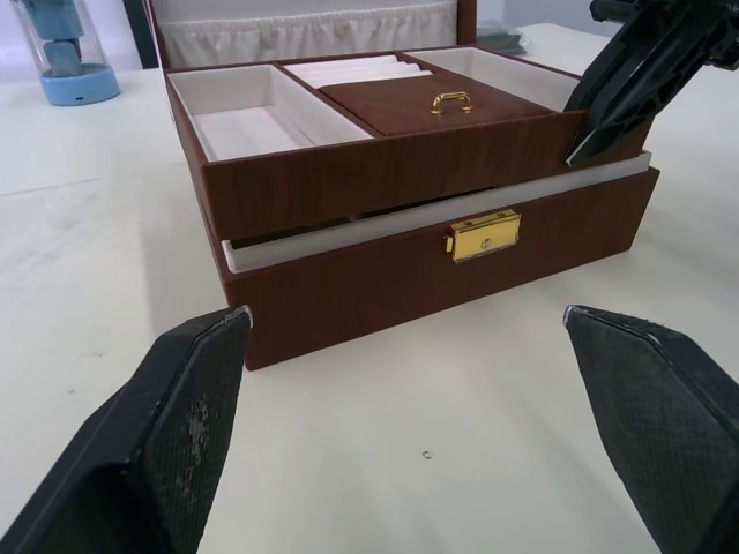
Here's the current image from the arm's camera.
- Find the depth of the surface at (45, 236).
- 30.0 cm.
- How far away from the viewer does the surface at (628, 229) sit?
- 25.3 cm.
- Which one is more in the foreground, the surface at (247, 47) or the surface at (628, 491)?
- The surface at (628, 491).
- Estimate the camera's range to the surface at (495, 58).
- 29.7 cm.
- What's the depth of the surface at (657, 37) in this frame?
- 17.9 cm.
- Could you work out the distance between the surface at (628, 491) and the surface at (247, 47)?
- 32.1 cm.
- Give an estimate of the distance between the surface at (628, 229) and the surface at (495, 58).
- 13.9 cm.
